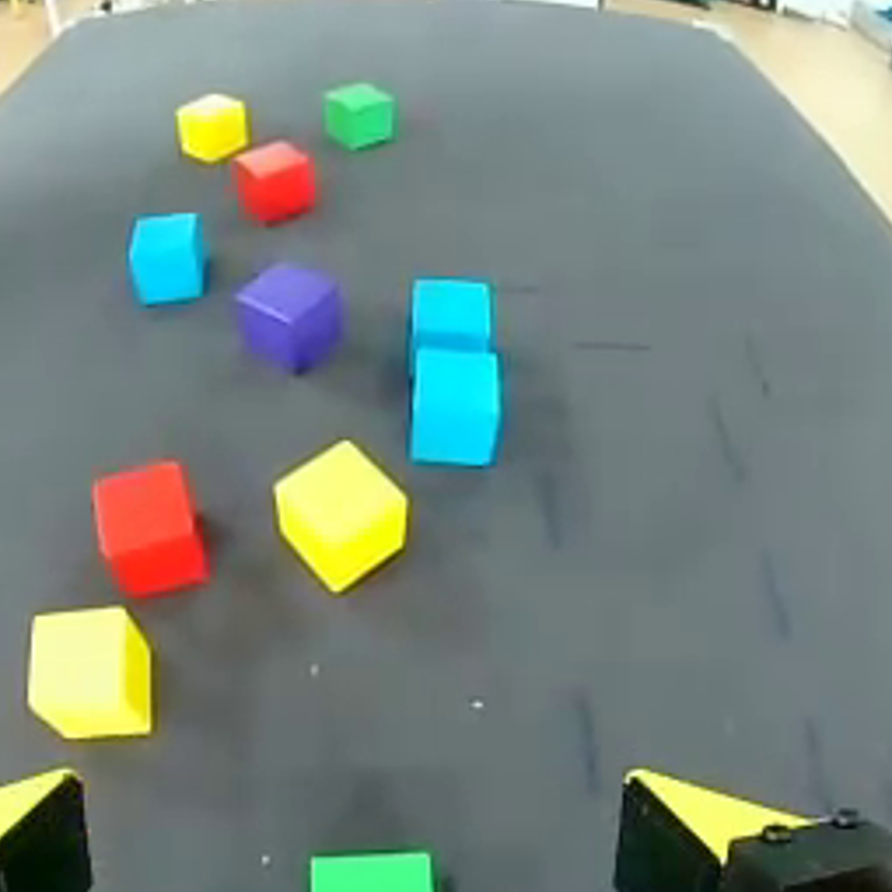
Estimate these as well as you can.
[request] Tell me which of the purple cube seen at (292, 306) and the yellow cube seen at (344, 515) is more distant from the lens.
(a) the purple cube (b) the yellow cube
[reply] a
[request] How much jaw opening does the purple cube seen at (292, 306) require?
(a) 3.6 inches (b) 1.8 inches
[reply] b
